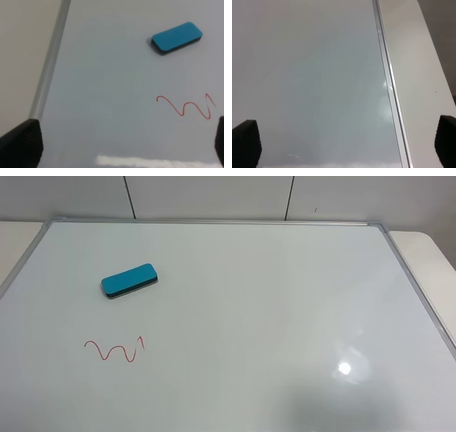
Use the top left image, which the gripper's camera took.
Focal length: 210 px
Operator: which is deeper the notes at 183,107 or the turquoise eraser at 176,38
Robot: The turquoise eraser
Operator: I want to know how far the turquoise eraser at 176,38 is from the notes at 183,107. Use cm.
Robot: 15.9 cm
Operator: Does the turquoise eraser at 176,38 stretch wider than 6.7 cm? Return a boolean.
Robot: False
